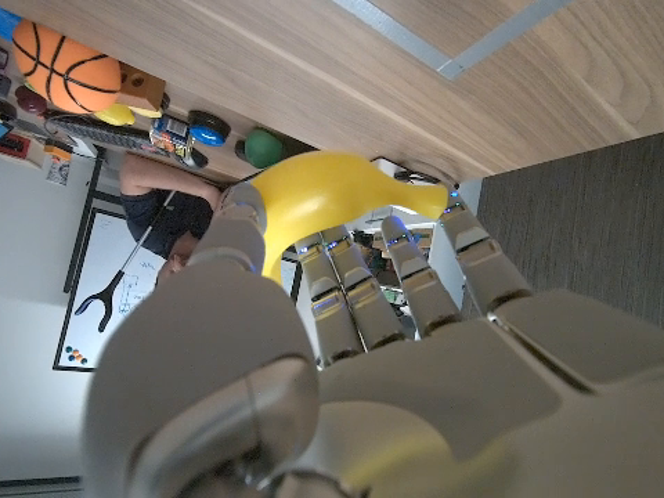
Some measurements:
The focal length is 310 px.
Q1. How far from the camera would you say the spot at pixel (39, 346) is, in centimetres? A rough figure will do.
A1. 171 centimetres

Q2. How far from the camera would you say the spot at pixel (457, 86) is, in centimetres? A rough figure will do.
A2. 33 centimetres

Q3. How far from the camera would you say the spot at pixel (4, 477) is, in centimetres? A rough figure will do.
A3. 163 centimetres

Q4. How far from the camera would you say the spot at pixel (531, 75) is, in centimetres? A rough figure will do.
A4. 30 centimetres

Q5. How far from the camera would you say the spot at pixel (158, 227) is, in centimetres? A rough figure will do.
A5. 120 centimetres

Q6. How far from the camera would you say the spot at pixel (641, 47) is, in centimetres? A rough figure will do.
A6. 25 centimetres

